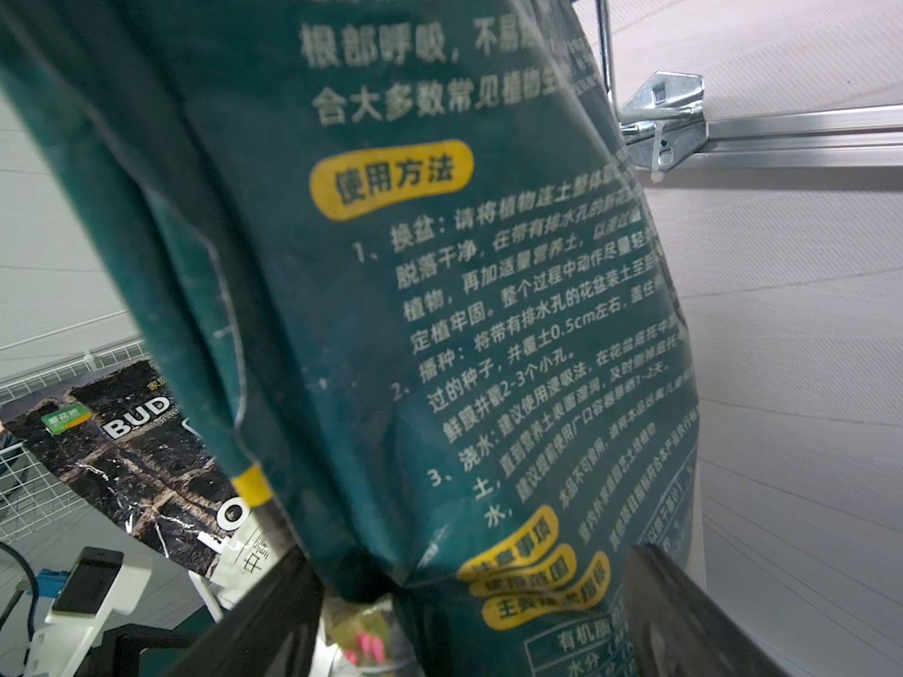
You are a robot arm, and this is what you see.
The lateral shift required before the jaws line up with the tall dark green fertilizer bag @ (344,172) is 21 mm left.
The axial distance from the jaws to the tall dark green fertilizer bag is 11 mm.
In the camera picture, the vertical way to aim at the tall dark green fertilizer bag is up.
